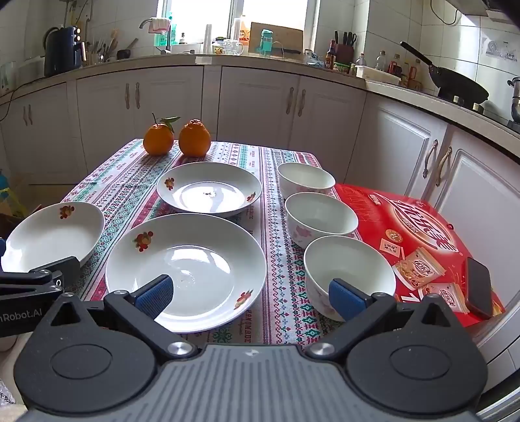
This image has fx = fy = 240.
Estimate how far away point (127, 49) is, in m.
1.166
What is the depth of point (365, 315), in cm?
7.1
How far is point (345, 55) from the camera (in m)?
1.204
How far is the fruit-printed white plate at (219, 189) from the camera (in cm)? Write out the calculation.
True span: about 17.8 cm
Opposite edges: (157, 182), (260, 194)
Span in the image = sqrt((260 - 157)^2 + (194 - 182)^2) = 104 px
Distance = focal length * true span / span in the image = 240 * 17.8 / 104 = 41.1 cm
